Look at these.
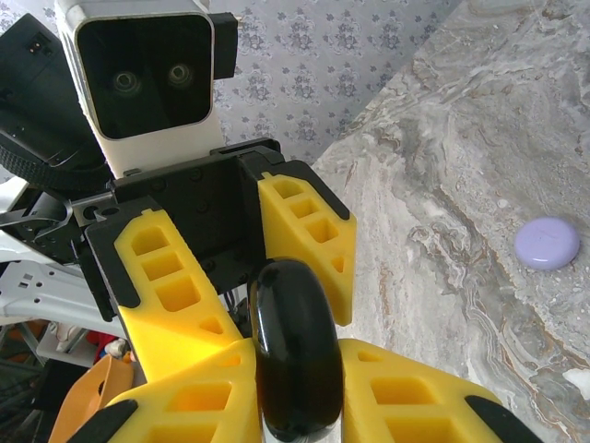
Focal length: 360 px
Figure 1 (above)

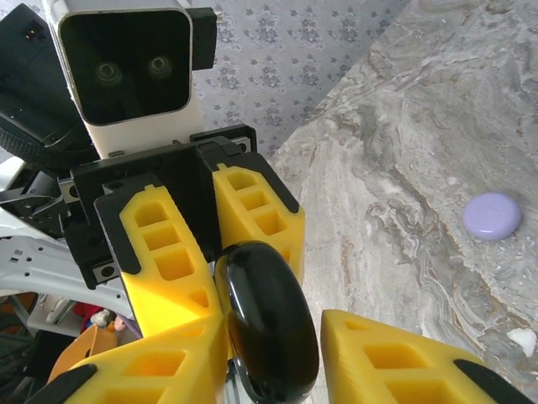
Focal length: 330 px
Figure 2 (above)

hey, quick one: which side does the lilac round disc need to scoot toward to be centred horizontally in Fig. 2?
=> left
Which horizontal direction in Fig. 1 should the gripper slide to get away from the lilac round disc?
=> left
